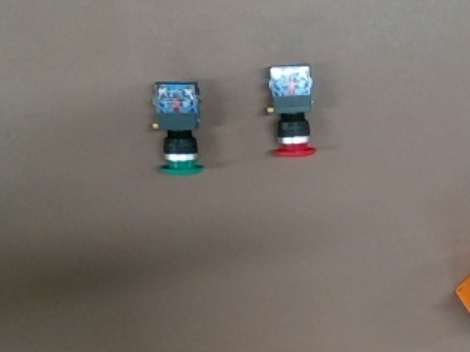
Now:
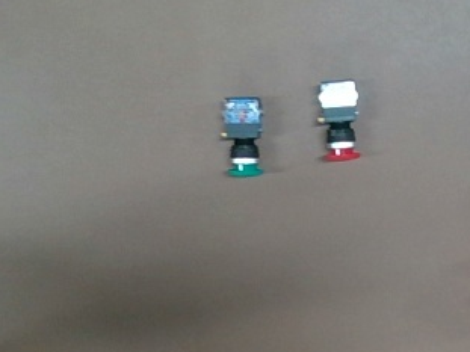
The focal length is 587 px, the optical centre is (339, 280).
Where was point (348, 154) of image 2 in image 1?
[302, 150]
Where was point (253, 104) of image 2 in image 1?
[189, 91]
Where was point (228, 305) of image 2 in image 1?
[166, 316]
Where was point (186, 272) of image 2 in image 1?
[115, 280]
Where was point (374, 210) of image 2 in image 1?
[330, 211]
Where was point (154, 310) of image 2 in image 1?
[80, 322]
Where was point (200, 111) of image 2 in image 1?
[125, 95]
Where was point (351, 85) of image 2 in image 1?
[305, 70]
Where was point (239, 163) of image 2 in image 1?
[174, 160]
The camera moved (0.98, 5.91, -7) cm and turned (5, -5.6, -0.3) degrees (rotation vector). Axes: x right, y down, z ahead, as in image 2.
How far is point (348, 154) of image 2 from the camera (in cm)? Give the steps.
Match in image 1: (302, 150)
Lens distortion: small
With the camera's turn undone = (302, 150) rotated by (-5, 5.6, 0.3) degrees = (360, 203)
Parallax in y = 203 − 154 = 49 px
Pixels from centre = 203 − 280 = -77 px
Depth = (focal length × move down − pixels from centre × move ahead) / parallax = (587 × 5.91 − (-77) × (-7)) / 49 = (3469.17 − 539) / 49 = 2930.17 / 49 = 59.8 cm
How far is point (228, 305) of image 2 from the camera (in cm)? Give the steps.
Match in image 1: (166, 316)
Lens distortion: small
With the camera's turn undone = (166, 316) rotated by (-5, 5.6, 0.3) degrees = (225, 366)
Parallax in y = 366 − 305 = 61 px
Pixels from centre = 366 − 280 = 86 px
Depth = (focal length × move down − pixels from centre × move ahead) / parallax = (587 × 5.91 − 86 × (-7)) / 61 = (3469.17 − (-602)) / 61 = 4071.17 / 61 = 66.7 cm
